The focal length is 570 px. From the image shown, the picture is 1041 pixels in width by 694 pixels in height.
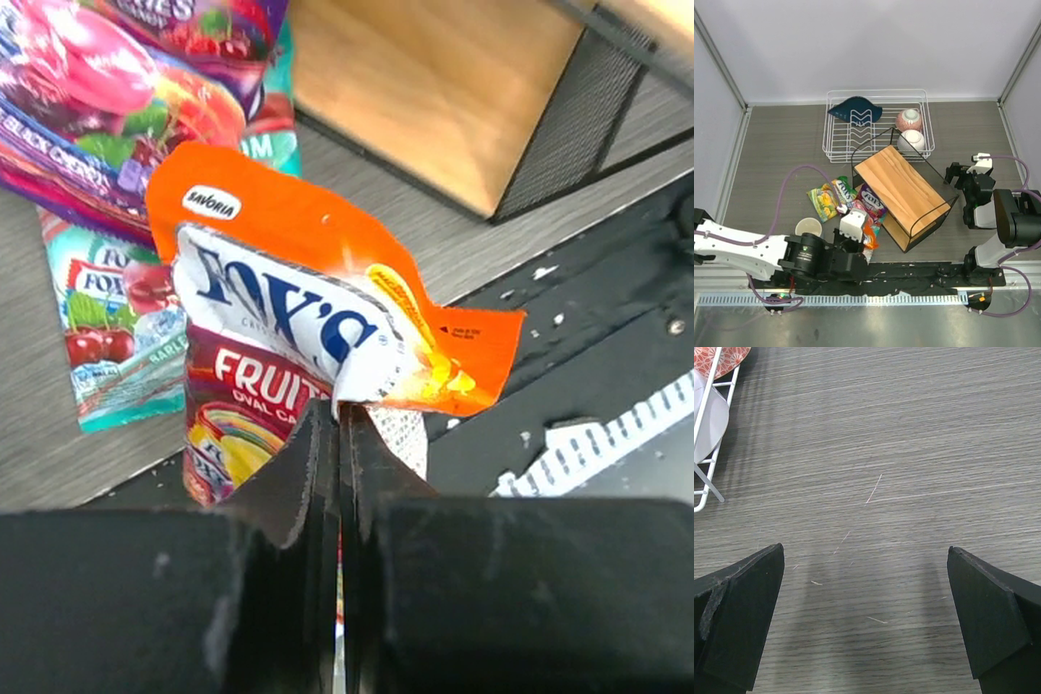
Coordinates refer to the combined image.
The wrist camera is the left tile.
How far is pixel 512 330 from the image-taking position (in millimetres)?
139

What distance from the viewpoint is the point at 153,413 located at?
0.271 meters

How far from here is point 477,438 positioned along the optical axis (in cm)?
31.1

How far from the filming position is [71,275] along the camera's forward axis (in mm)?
252

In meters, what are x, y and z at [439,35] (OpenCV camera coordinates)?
(0.047, -0.158, 0.287)

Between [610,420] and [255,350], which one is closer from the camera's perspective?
[255,350]

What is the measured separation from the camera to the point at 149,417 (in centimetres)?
28.0

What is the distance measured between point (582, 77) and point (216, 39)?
0.606 ft

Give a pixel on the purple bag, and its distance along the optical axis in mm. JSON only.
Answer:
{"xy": [73, 87], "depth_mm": 215}

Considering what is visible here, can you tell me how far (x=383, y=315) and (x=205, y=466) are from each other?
3.36 inches

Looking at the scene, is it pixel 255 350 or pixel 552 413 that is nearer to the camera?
pixel 255 350

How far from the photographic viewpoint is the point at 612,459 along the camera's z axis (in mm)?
327

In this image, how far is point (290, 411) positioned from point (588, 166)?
0.178m

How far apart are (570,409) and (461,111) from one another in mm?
173

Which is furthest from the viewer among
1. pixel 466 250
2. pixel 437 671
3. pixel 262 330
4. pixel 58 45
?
pixel 466 250

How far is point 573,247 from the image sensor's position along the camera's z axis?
32.2cm

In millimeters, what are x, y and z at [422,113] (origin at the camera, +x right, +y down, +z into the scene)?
(38, -118, 286)

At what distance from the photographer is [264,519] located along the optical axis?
7.5 centimetres

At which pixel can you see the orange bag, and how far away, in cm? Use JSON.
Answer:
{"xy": [305, 273], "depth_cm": 13.1}
